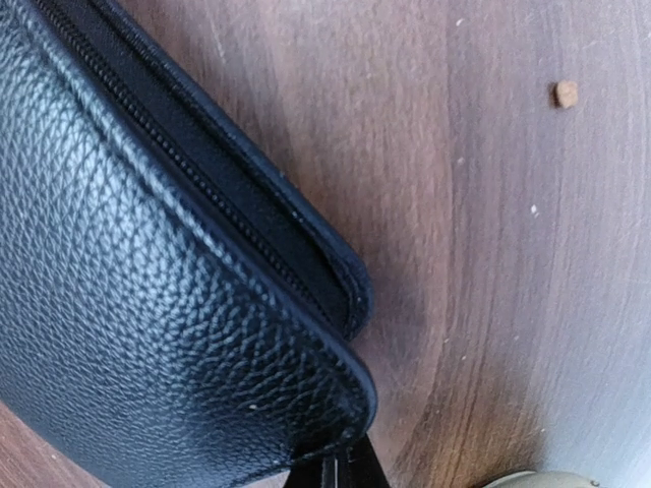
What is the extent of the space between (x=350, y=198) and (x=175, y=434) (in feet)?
0.24

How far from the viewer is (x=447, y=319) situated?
0.309 feet

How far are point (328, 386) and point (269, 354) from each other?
0.01 m

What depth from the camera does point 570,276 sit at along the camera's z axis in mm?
95

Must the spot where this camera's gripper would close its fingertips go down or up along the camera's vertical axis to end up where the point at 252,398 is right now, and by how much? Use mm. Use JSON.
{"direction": "up", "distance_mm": 22}

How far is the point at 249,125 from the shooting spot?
0.07 meters

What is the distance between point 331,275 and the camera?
0.263 feet

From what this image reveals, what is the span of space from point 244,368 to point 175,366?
0.01 meters

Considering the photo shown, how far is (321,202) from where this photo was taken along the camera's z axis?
3.19 inches

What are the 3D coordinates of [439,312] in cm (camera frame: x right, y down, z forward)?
(3.1, 2.0, 9.3)

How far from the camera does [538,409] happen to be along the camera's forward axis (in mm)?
114

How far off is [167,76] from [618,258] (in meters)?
0.15

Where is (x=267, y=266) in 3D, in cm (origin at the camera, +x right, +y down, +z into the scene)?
(-1.1, 0.4, 6.0)

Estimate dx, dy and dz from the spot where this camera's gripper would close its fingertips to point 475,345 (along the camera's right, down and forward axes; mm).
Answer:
(44, -22, 6)

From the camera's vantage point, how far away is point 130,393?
2.56 inches

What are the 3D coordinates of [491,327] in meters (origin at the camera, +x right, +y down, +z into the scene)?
(0.050, 0.027, 0.097)

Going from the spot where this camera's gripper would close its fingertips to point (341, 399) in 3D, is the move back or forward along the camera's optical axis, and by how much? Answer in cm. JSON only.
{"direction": "back", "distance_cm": 2.5}

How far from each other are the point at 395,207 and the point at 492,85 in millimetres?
42

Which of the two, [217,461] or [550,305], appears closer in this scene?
[217,461]

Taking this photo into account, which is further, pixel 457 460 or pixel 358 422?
pixel 457 460

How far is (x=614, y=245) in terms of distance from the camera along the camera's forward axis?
94 millimetres

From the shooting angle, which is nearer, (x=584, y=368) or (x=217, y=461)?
(x=217, y=461)

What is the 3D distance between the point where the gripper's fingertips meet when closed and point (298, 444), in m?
0.02

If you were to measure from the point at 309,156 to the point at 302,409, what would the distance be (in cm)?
5.6

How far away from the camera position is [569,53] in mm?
74
